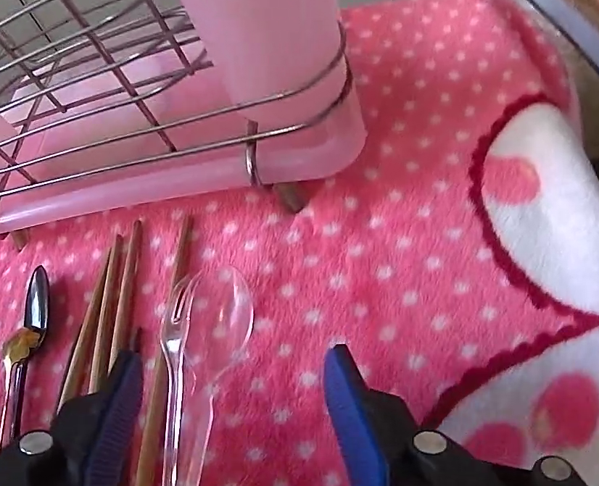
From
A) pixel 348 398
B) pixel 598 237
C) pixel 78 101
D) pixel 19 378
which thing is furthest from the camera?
pixel 78 101

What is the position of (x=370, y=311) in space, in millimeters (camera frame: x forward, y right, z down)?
(184, 30, 28)

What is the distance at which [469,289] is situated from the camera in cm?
17.8

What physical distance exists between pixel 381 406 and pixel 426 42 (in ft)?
0.771

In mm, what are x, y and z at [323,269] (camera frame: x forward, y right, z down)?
(200, 11, 12)

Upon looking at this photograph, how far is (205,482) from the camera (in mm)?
160

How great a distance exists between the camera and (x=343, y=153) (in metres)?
0.195

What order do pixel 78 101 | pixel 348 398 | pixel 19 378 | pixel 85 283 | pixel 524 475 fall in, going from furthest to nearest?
pixel 78 101, pixel 85 283, pixel 19 378, pixel 348 398, pixel 524 475

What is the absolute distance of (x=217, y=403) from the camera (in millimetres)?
176

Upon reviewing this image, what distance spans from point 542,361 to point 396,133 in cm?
13.5

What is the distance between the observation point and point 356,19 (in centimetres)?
27.9

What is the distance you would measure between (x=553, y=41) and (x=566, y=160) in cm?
13.6

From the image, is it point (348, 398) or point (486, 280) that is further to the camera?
point (486, 280)

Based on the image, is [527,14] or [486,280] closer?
[486,280]

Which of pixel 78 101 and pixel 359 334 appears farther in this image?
pixel 78 101

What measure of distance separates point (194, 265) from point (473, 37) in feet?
0.706

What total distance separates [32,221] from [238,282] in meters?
0.134

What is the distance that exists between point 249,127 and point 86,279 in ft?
0.412

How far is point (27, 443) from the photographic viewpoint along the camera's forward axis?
2.66 inches

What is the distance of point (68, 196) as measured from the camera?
0.220 metres

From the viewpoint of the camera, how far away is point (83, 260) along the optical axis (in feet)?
0.780

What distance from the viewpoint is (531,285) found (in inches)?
6.68

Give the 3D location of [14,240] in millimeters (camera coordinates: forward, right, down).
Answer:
(258, -191, -1)
